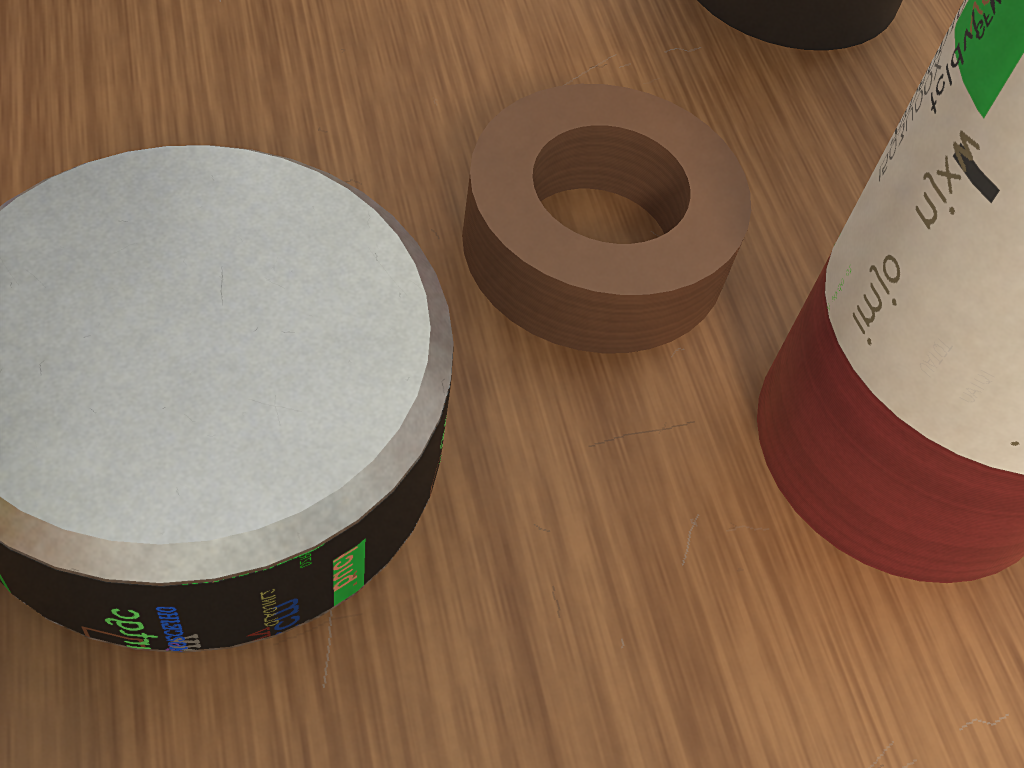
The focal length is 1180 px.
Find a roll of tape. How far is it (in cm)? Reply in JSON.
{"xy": [583, 272], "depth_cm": 22.1}
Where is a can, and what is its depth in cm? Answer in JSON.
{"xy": [210, 395], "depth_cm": 17.8}
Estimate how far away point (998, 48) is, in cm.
14.4
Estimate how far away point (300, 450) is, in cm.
17.5
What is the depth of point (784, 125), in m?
0.278
